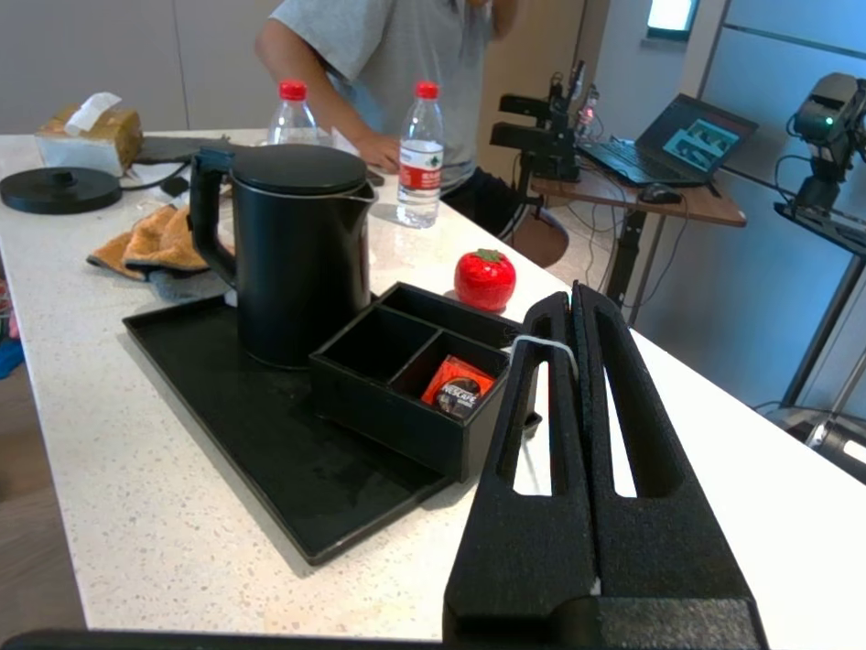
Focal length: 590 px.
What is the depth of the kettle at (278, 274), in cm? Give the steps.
Actual size ~ 21.2 cm
Endpoints: (275, 365), (284, 145)
Size in the image = sqrt((284 - 275)**2 + (365 - 145)**2) = 220 px
Depth = focal length * actual size / size in the image = 590 * 21.2 / 220 = 56.9 cm
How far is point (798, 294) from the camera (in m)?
1.58
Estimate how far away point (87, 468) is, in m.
0.45
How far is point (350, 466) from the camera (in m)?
0.49
